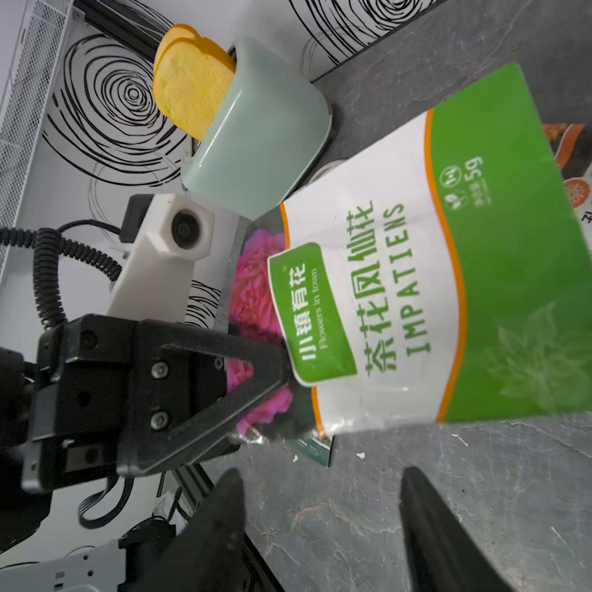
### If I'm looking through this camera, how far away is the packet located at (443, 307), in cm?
The packet located at (443, 307) sits about 11.1 cm away.

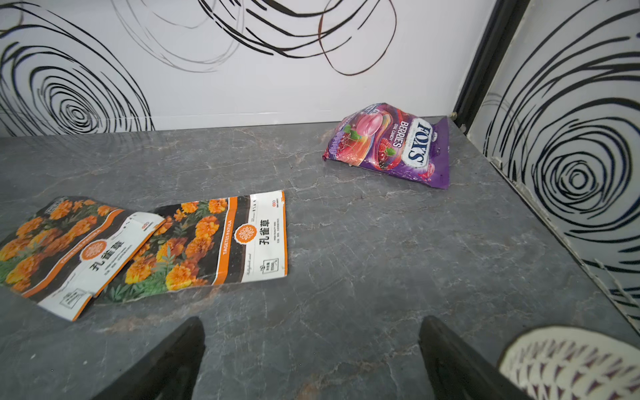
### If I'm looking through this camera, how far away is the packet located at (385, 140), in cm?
The packet located at (385, 140) sits about 31.3 cm away.

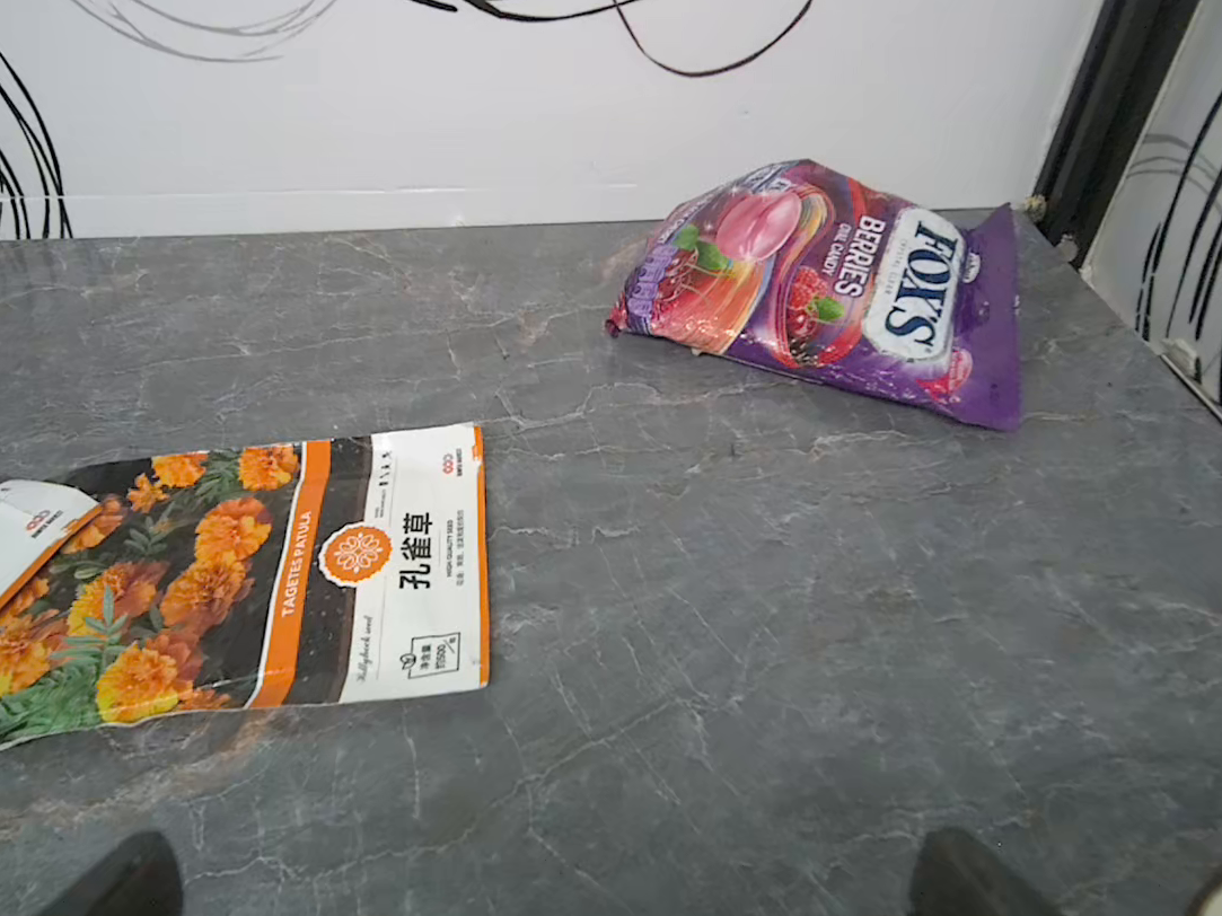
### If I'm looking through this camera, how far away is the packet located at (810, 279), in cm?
The packet located at (810, 279) sits about 32.8 cm away.

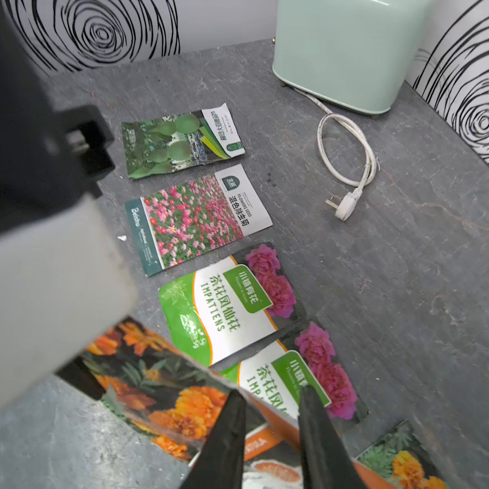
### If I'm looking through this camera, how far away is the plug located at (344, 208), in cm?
The plug located at (344, 208) sits about 36.3 cm away.

